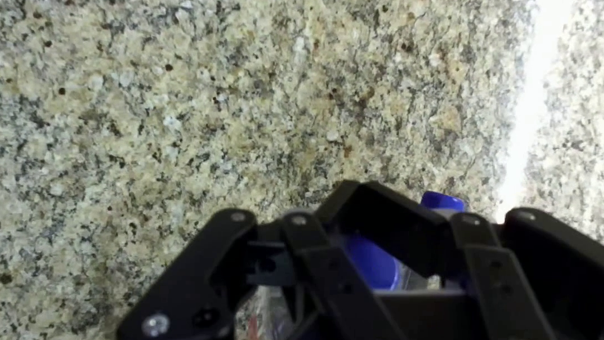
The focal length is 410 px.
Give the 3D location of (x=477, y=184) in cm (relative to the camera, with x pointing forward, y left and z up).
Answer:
(35.3, -14.9, -1.2)

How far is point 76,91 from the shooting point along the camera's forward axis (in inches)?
11.08

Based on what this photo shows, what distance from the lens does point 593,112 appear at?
0.37 metres

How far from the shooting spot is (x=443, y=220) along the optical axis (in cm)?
12.8

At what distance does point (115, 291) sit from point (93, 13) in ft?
0.66

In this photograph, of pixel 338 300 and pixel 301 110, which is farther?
pixel 301 110

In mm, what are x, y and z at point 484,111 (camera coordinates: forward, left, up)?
(351, -154, 49)

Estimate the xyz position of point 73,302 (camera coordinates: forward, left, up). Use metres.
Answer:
(0.289, 0.164, -0.095)

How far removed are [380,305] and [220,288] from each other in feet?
0.13

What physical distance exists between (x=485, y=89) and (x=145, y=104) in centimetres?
27.4

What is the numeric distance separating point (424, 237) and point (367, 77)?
222 mm

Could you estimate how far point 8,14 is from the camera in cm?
27.0

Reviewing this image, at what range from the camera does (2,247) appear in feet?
0.91

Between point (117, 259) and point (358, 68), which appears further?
point (358, 68)

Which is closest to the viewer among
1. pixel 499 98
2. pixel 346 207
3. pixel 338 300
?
pixel 338 300

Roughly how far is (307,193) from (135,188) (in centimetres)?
12.9

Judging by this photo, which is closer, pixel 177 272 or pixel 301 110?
pixel 177 272

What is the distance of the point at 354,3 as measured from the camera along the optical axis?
1.052 ft

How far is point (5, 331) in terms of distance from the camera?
0.920 ft

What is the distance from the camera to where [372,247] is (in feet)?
0.51

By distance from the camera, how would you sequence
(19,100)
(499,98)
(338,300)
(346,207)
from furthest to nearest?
1. (499,98)
2. (19,100)
3. (346,207)
4. (338,300)

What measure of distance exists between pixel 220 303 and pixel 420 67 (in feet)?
0.96

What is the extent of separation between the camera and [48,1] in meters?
0.27
